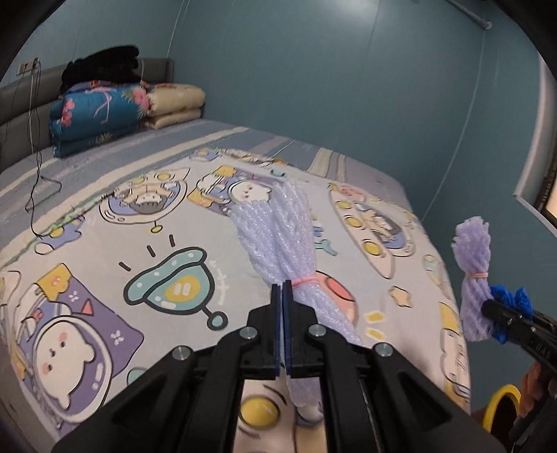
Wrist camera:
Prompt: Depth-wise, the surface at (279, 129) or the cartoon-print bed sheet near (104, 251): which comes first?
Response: the cartoon-print bed sheet near (104, 251)

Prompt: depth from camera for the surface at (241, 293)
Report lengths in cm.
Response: approx. 32.4 centimeters

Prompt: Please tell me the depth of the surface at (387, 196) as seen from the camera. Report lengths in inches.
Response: approx. 37.2 inches

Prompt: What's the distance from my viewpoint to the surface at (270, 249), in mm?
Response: approx. 140 millimeters

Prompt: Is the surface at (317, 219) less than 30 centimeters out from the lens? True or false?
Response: false

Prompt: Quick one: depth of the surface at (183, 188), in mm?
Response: approx. 514 millimeters

